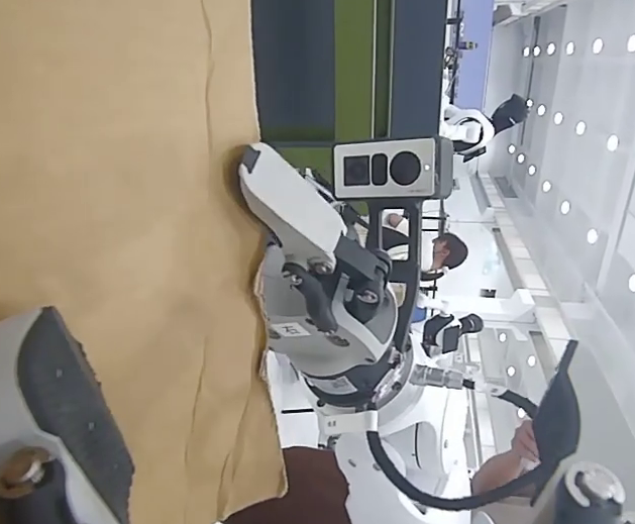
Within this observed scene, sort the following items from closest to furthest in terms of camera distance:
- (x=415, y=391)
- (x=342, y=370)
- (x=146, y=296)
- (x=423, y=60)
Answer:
(x=146, y=296), (x=342, y=370), (x=415, y=391), (x=423, y=60)

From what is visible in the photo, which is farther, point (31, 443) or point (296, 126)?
point (296, 126)

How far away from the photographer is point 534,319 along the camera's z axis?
6.617 meters

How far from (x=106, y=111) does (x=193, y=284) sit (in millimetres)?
60

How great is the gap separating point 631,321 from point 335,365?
7.039 metres

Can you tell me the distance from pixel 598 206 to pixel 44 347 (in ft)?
25.549

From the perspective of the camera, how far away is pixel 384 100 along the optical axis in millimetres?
1000

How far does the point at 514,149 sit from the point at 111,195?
829.3cm

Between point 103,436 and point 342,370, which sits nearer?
point 103,436

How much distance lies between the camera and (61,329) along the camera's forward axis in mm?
103

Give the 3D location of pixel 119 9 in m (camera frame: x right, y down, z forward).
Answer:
(-0.053, -0.067, 0.134)

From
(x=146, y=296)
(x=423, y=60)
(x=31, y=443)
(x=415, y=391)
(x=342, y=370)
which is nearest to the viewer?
(x=31, y=443)

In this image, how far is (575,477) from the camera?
0.248ft

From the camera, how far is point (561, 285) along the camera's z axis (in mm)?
6872

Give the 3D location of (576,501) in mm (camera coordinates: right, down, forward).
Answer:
(41, 38, 71)

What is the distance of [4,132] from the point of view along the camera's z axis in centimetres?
10.4

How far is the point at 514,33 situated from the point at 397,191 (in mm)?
8237

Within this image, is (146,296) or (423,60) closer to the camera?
(146,296)

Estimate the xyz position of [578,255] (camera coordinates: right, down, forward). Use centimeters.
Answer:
(380.4, -9.5, 697.1)

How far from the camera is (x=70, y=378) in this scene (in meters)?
0.095

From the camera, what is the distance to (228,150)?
177mm

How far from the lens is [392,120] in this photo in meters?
1.111
